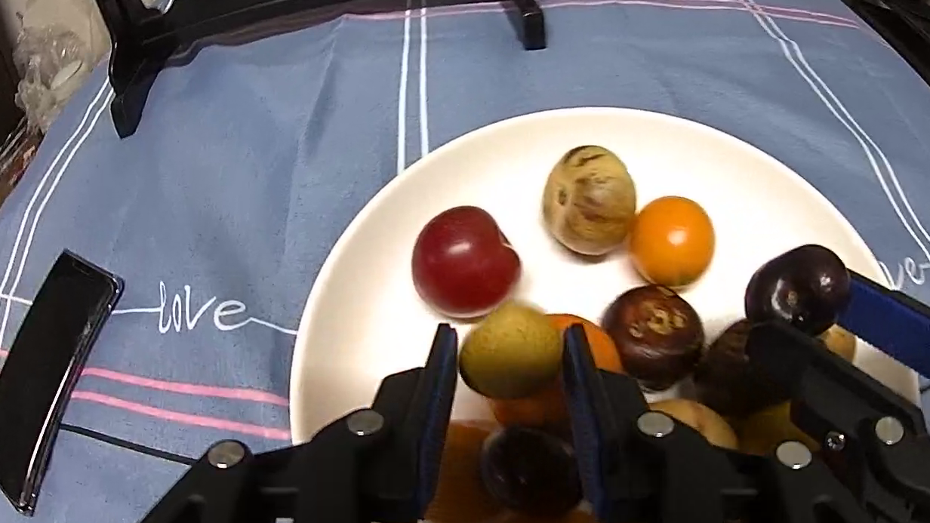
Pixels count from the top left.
Is the orange fruit seen at (x=672, y=241) supposed to come closer to the camera or go farther from the camera to get to the yellow-green fruit seen at (x=512, y=351)?
Answer:
closer
In the wrist camera's frame, what's the left/right, up/down and forward/back translation from the red plum seen at (x=463, y=262) to the tan mottled fruit seen at (x=589, y=200)? [millimeters] Count left and down and forward as positive.
Answer:
-48, -23, 16
Compared with the tan mottled fruit seen at (x=589, y=200), is the white plate seen at (x=357, y=283) down or up in the picture?
Answer:
down
Which way across the photo must the orange fruit seen at (x=672, y=241) be dragged so that it reaches the white plate seen at (x=357, y=283)? Answer right or left.
Answer:
left
